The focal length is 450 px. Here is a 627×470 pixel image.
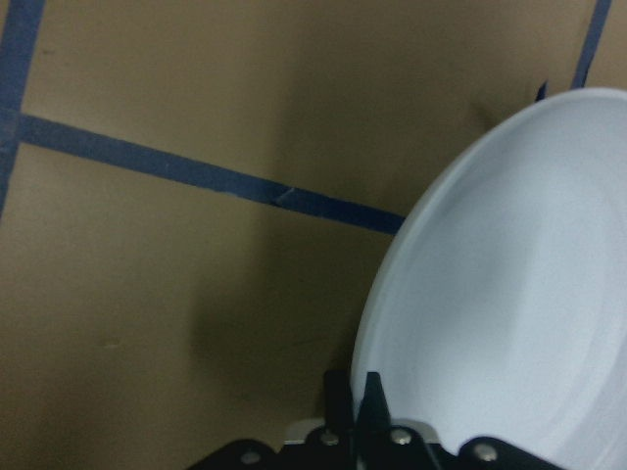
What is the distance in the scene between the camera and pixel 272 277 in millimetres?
197

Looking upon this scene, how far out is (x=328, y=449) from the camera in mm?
109

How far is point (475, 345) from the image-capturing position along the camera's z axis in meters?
0.182

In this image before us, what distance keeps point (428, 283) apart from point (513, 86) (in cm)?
12.0

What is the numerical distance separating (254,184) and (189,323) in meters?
0.063

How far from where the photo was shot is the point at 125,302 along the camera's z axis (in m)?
0.178

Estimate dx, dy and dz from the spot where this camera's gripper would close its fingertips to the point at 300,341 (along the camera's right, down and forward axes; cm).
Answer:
(-2.0, -1.0, 4.5)

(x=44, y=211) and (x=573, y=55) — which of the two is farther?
(x=573, y=55)

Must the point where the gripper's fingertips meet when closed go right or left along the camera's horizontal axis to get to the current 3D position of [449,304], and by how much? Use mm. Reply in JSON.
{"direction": "right", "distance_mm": 39}

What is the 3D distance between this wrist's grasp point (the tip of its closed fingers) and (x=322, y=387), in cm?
5.6

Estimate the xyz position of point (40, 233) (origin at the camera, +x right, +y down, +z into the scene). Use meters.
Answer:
(-0.100, -0.001, 0.164)

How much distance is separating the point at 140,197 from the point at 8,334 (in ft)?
0.226

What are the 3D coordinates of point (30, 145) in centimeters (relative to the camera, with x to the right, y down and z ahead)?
(-10.0, -3.2, 15.9)

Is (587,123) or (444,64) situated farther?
(444,64)

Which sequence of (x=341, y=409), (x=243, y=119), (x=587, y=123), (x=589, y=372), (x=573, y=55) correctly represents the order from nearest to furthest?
(x=341, y=409)
(x=587, y=123)
(x=243, y=119)
(x=589, y=372)
(x=573, y=55)

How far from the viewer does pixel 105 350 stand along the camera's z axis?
17.8 centimetres

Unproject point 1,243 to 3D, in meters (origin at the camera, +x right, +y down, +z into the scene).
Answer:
(-0.112, 0.002, 0.161)

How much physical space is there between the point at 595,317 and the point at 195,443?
0.596 ft

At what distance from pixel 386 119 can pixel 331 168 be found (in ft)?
0.111

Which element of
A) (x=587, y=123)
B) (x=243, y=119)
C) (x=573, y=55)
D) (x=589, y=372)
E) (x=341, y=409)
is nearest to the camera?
(x=341, y=409)

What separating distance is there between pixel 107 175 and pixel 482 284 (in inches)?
5.85

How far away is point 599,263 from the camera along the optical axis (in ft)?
0.619

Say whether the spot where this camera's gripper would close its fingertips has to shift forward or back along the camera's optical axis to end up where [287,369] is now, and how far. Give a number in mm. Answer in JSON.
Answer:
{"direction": "forward", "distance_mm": 46}

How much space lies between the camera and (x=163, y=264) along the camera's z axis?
0.180 metres

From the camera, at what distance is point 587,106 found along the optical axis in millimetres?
155

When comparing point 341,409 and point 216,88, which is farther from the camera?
point 216,88

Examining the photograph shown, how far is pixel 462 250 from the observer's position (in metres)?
0.170
